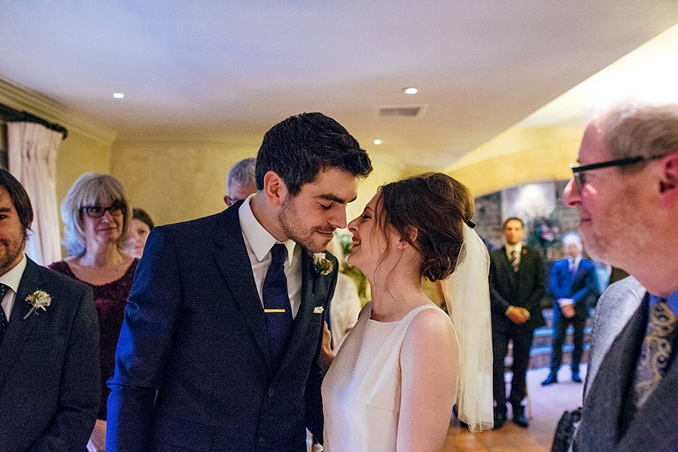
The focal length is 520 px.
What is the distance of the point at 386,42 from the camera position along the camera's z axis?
13.3 ft

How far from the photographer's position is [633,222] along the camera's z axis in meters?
0.94

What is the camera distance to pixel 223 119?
6516 mm

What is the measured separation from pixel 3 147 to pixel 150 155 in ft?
8.13

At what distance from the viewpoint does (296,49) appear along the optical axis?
4199 mm

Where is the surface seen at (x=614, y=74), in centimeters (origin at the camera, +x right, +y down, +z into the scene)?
(367, -202, 688)

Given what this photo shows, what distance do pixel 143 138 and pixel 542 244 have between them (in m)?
10.1

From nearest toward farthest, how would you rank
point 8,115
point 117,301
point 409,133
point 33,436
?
1. point 33,436
2. point 117,301
3. point 8,115
4. point 409,133

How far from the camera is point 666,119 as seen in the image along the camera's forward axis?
897 mm

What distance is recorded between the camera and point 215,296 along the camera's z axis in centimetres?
158

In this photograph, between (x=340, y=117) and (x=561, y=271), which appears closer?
(x=340, y=117)

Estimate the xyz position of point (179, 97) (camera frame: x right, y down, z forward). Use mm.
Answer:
(-1715, -1375, 5543)

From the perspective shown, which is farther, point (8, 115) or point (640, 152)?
point (8, 115)

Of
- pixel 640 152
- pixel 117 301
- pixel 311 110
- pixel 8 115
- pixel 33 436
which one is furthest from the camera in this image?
pixel 311 110

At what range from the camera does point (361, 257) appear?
6.09ft

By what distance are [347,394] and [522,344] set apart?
3.95m

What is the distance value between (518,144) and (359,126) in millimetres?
4973

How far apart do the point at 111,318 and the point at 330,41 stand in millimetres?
2579

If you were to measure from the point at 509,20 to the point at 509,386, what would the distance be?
386cm

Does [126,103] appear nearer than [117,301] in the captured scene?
No

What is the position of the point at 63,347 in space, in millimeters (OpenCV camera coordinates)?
(-956, 422, 1792)

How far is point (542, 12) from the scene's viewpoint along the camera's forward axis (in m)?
3.57

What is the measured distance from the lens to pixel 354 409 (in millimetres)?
1686
